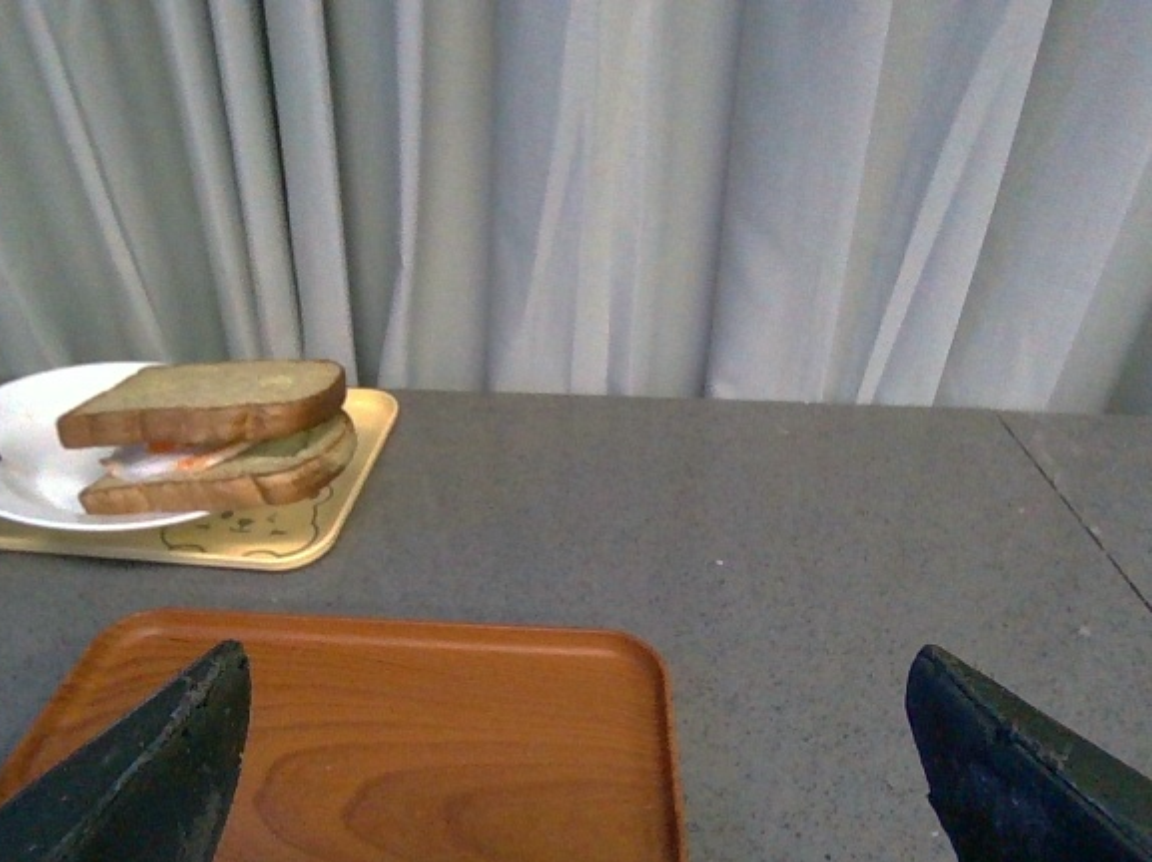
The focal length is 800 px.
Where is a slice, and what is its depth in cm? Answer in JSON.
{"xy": [190, 404], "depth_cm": 45.2}
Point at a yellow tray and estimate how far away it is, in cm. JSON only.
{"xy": [276, 537], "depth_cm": 51.5}
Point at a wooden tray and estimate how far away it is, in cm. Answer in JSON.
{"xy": [458, 789], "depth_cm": 35.8}
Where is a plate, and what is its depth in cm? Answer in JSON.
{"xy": [30, 487], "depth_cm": 50.0}
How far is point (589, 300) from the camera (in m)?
0.62
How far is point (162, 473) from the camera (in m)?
0.46
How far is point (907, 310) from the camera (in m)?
0.59
